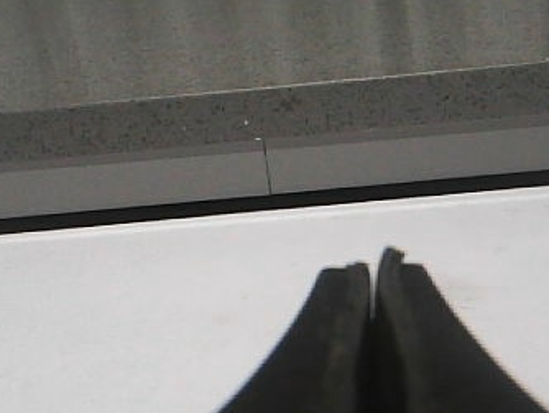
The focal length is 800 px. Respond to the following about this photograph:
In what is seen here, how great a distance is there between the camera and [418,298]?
0.353 ft

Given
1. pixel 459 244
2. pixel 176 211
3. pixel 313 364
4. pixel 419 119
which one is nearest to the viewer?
pixel 313 364

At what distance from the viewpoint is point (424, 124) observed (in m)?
0.559

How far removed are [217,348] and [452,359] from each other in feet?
1.257

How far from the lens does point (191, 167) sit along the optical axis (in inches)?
23.83

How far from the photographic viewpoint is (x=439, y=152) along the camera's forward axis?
0.576 m

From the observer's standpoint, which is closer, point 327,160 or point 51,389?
point 51,389

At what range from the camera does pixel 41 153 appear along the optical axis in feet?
1.975

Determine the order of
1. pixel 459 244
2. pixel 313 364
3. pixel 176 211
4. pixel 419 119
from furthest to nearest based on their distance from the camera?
pixel 176 211 > pixel 419 119 > pixel 459 244 > pixel 313 364

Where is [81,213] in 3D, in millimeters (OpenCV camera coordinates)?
(-143, 4, 632)

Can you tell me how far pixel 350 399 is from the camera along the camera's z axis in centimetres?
9.0

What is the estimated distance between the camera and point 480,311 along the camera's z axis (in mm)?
452

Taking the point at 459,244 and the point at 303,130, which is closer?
the point at 459,244

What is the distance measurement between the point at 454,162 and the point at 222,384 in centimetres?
24.5

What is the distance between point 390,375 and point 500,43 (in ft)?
1.713

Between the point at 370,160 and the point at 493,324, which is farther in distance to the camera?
the point at 370,160

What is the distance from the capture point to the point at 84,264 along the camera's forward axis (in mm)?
575

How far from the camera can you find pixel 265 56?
62.7 centimetres

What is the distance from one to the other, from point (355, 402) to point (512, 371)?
1.115ft

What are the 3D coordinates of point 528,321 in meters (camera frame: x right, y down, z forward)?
(0.139, 0.063, 0.438)

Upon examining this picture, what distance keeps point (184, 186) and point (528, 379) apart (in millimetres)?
305

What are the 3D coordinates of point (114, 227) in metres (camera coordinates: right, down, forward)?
(-0.117, 0.015, 0.617)

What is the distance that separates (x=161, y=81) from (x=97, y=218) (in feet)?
0.376
